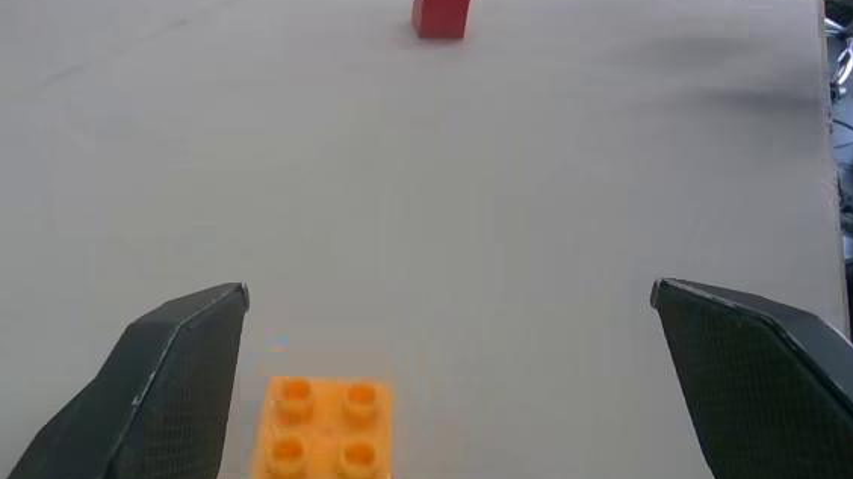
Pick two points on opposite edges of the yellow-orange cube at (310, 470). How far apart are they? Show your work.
Physical size ≈ 3.0 cm
Edge pixels: (253, 469), (391, 473)
Size in the image = sqrt((391 - 253)^2 + (473 - 469)^2) = 138 px
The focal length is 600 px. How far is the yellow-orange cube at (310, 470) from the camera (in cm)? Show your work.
Distance from the camera = focal length * physical size / size in the image = 600 * 3.0 / 138 = 13.0 cm
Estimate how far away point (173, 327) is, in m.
0.074
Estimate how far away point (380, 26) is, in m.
0.378
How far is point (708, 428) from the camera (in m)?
0.084
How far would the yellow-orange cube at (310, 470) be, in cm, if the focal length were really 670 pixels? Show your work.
Distance from the camera = focal length * physical size / size in the image = 670 * 3.0 / 138 = 14.6 cm
